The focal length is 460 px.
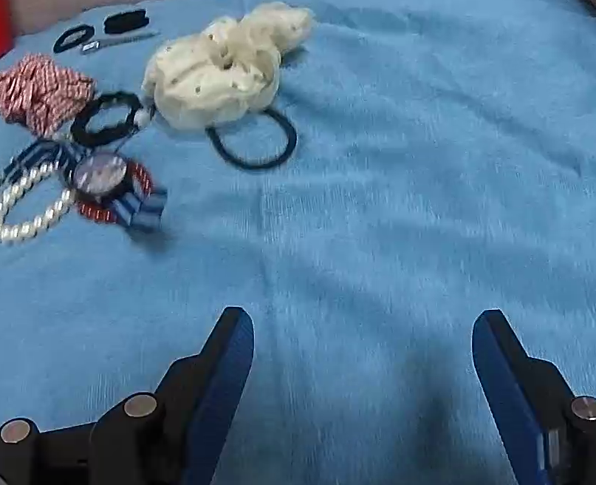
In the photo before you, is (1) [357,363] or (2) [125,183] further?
(2) [125,183]

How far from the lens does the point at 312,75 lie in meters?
0.289

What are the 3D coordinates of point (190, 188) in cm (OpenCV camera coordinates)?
(-6.1, -2.9, 25.0)

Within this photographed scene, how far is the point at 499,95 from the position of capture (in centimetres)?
25.8

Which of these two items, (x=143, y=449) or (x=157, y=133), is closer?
(x=143, y=449)

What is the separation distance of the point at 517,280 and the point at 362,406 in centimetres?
8.1

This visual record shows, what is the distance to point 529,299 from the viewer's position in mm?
163

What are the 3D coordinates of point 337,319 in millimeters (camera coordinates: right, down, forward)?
(15, 31, 178)

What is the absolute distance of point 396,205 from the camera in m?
0.213

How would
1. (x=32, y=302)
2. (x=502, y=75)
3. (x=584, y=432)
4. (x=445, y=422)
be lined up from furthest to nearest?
(x=502, y=75) → (x=32, y=302) → (x=445, y=422) → (x=584, y=432)

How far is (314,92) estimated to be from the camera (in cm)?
27.3

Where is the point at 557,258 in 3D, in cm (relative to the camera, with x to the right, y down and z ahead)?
(10.9, 0.9, 17.0)

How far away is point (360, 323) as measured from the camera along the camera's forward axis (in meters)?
0.174

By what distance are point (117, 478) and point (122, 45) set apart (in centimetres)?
42.5

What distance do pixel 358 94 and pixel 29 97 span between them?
0.245m

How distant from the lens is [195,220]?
0.232 meters

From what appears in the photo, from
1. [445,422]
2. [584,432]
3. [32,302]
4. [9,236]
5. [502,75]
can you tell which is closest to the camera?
[584,432]

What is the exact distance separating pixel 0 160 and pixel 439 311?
322 mm

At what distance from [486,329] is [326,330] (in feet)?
0.264

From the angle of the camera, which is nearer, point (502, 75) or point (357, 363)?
point (357, 363)

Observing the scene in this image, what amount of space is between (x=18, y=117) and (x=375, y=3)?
0.317 m

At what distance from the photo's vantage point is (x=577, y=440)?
0.210 ft

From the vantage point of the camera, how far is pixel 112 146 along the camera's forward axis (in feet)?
0.944
